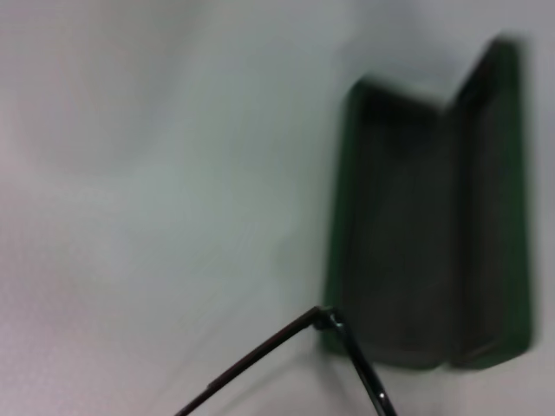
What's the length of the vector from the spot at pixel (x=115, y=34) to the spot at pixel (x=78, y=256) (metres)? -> The distance is about 0.121m.
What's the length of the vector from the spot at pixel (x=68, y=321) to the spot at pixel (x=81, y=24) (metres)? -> The distance is about 0.153m.
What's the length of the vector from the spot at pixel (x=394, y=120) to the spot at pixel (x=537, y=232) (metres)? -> The distance is about 0.114m.
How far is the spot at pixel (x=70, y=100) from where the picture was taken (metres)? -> I'd estimate 0.260m.
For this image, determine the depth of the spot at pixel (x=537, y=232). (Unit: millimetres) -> Around 327mm.
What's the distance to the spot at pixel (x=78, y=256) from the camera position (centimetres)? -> 23.6cm from the camera.
